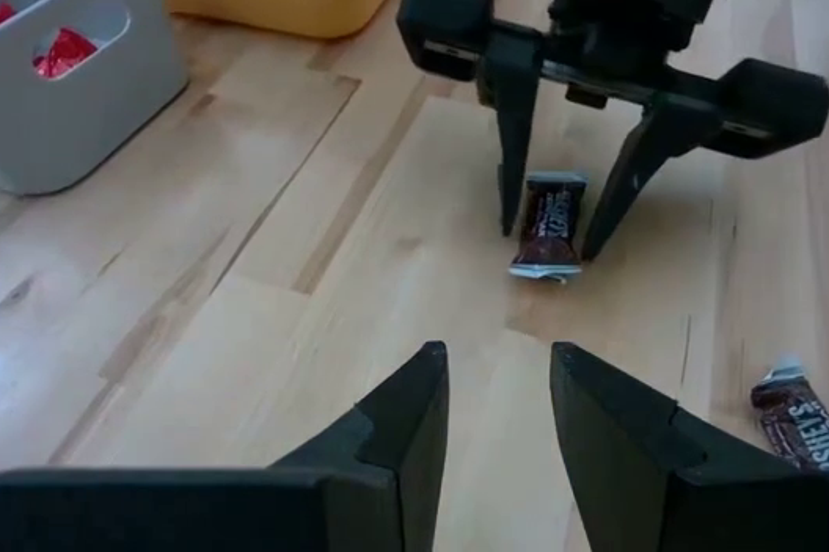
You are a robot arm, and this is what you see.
- Which edge of the dark brown candy bar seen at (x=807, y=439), right or left as the camera sees it, should a person grab to hold it at the end nearest the gripper?
= left
- Sharing only one half of the picture, left or right, which half would mostly leave out the dark brown candy bar?
= left
